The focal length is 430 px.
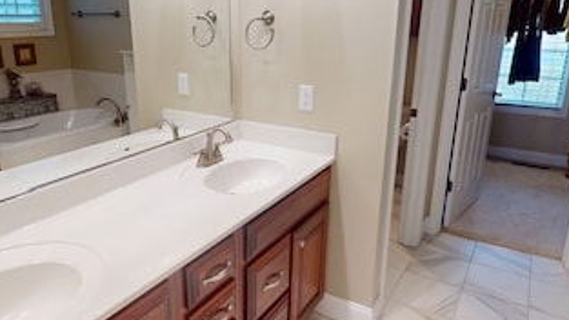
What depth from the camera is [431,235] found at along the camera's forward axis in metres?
3.03

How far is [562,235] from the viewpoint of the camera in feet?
10.2

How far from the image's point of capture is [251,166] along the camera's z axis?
1951mm

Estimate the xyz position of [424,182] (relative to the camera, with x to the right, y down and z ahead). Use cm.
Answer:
(89, 14, 281)

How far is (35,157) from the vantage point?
4.36ft

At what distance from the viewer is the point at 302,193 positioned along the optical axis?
1748 mm

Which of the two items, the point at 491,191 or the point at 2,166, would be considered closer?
the point at 2,166

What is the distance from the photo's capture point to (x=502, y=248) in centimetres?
294

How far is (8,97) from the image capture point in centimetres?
123

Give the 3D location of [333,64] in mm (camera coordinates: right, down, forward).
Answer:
(206, -416, 1847)

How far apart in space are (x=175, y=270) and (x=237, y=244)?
0.32 meters

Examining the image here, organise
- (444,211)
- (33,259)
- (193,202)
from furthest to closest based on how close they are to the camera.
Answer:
(444,211), (193,202), (33,259)

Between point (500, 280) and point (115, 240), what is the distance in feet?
7.44

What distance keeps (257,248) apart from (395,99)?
2.91 ft

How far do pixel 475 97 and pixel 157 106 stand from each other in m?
2.09

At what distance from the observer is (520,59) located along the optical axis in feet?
13.2

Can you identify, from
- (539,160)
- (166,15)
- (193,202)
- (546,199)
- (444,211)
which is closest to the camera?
(193,202)

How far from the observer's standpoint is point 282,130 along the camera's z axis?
2053mm

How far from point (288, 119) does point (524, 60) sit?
119 inches

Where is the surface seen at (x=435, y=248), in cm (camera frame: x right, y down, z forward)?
(98, 57, 290)

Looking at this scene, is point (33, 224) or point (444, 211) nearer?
point (33, 224)

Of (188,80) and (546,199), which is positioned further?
(546,199)

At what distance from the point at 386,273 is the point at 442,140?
0.95 meters
